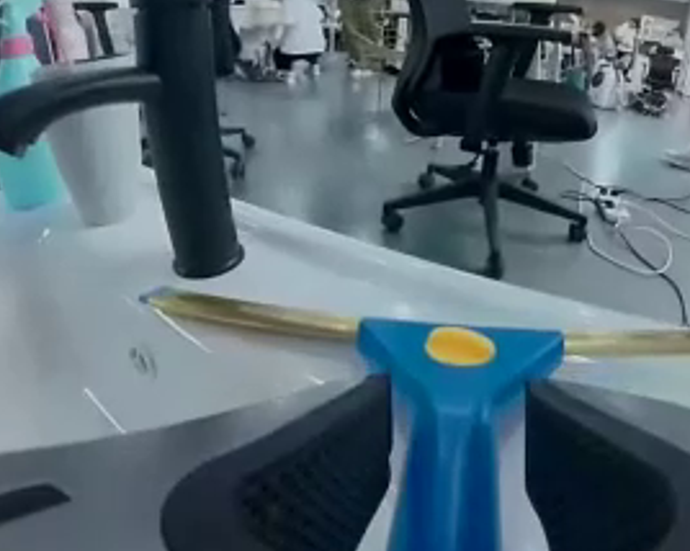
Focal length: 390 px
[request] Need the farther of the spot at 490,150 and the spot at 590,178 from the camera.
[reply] Between the spot at 490,150 and the spot at 590,178, the greater distance from the camera belongs to the spot at 590,178.
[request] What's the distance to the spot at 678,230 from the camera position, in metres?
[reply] Looking through the camera, the spot at 678,230 is about 1.16 m away.
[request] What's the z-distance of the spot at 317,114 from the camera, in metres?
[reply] The estimated depth of the spot at 317,114 from the camera is 2.64 m.
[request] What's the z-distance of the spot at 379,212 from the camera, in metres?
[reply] The distance from the camera to the spot at 379,212 is 1.42 m.
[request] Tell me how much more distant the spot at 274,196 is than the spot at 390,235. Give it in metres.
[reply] The distance from the camera to the spot at 274,196 exceeds that to the spot at 390,235 by 0.28 m.
